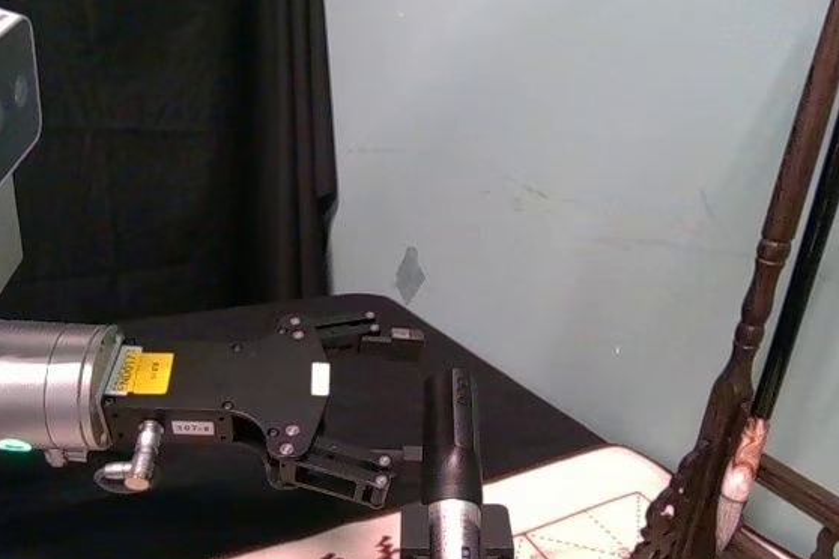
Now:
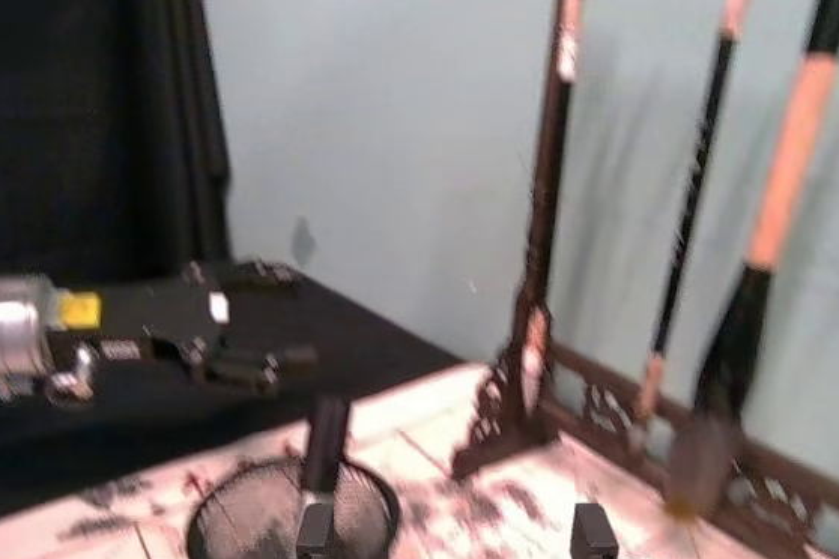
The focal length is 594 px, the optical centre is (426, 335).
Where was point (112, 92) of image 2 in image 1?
[223, 106]
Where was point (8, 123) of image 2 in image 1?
[118, 137]
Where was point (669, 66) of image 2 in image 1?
out of view
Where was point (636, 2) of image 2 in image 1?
out of view
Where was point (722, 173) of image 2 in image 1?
out of view
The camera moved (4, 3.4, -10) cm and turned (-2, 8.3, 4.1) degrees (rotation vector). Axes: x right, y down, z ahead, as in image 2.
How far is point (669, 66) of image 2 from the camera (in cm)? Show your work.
Match in image 1: out of view, so can't triangulate
Depth by eye ≈ 39.9 cm
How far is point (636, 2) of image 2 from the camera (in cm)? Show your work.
Match in image 1: out of view, so can't triangulate
Depth by eye ≈ 40.9 cm
